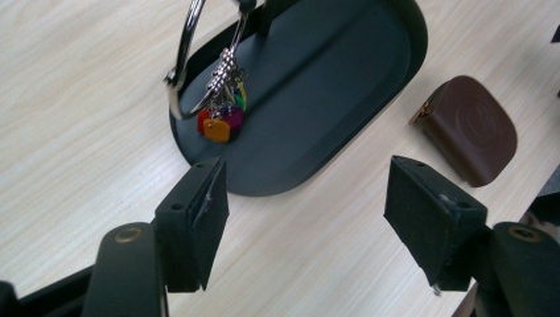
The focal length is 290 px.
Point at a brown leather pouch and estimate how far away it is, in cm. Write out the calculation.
Position in the image: (465, 122)
Edges: (434, 91), (504, 165)
Span in the image = √((504 − 434)² + (165 − 91)²) = 102 px
True span ≈ 10.6 cm
Distance = focal length × true span / span in the image = 290 × 10.6 / 102 = 30.1 cm
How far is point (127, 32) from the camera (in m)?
0.273
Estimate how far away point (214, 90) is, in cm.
20.2
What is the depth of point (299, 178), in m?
0.279
